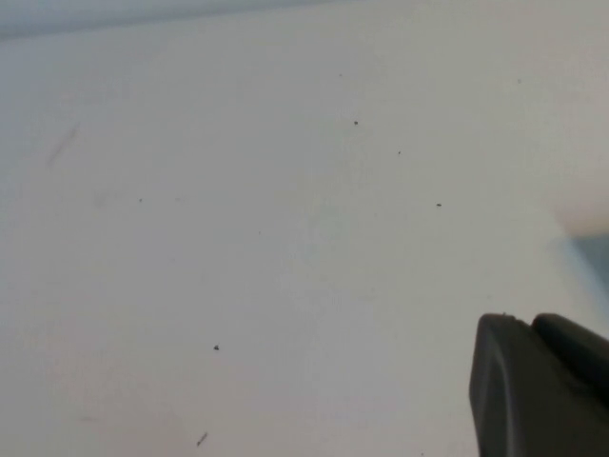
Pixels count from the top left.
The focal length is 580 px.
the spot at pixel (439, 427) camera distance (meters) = 0.252
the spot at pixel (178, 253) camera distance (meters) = 0.360
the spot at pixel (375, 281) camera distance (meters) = 0.327
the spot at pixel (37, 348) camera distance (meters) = 0.310
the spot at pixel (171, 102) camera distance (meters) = 0.523
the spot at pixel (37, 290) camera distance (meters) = 0.344
